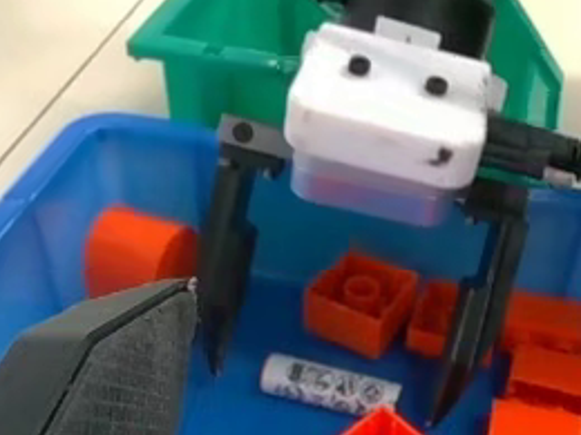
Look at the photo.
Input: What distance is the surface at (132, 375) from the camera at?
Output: Its depth is about 86 mm.
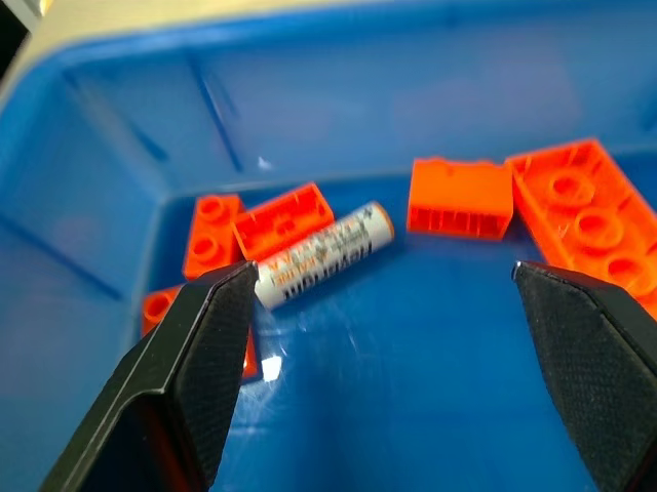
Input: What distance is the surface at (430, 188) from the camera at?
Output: Its depth is about 132 mm.
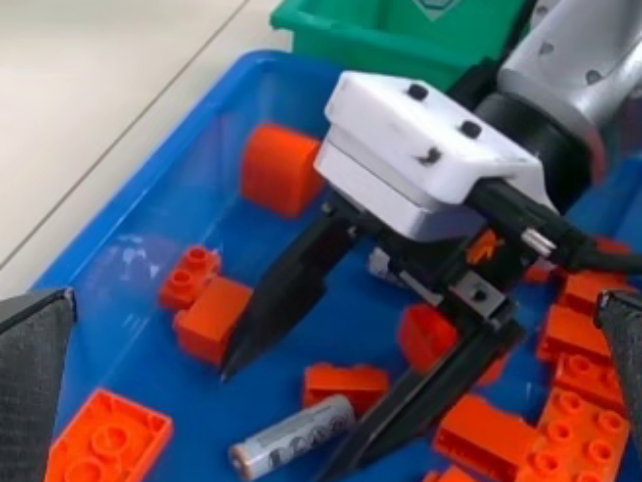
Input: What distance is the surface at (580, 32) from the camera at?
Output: Its depth is about 255 mm.
